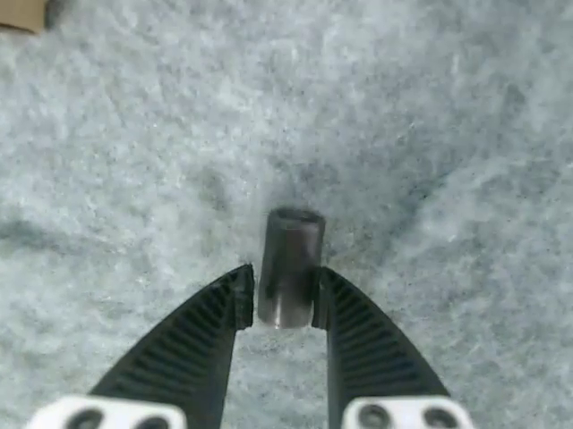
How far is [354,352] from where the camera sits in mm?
91

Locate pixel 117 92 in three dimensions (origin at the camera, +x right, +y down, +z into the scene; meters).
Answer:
(-0.054, -0.037, 0.123)

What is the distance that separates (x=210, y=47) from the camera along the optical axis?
0.392 feet

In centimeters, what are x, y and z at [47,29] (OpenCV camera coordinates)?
(-7.2, -5.4, 11.7)

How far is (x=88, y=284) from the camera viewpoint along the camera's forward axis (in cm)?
13.9

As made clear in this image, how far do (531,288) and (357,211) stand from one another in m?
0.068

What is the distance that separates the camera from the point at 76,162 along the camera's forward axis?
0.423 ft

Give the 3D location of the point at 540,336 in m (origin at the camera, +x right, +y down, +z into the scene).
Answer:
(0.089, 0.044, 0.146)

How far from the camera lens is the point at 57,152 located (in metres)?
0.128

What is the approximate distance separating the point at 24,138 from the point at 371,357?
0.121m

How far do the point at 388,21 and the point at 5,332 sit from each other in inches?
6.52

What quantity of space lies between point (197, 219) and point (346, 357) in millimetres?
70

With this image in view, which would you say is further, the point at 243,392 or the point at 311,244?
the point at 243,392

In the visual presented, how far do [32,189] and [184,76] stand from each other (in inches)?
2.46

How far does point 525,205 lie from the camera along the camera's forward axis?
0.133 metres

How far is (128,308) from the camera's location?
0.142 meters

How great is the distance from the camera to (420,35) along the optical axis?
119mm

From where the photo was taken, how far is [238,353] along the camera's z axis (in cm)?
14.7

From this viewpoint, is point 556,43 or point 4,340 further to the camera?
point 4,340
